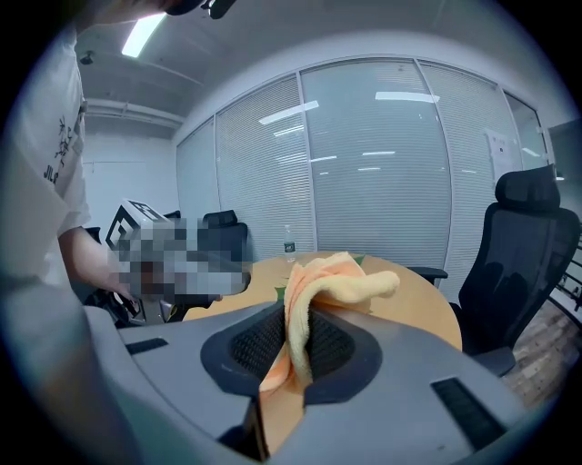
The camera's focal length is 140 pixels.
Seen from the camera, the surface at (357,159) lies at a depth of 90 cm.
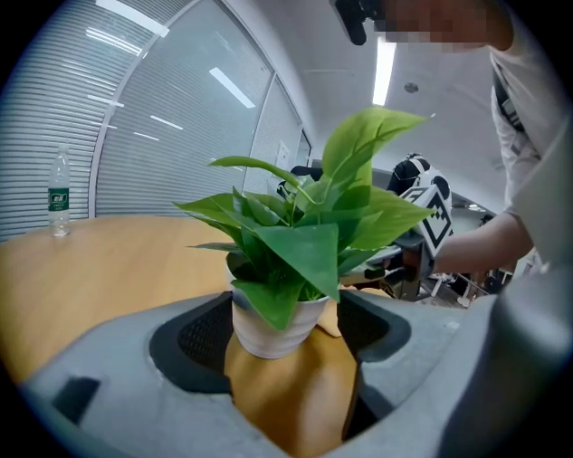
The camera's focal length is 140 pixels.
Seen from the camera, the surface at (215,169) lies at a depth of 93 cm.
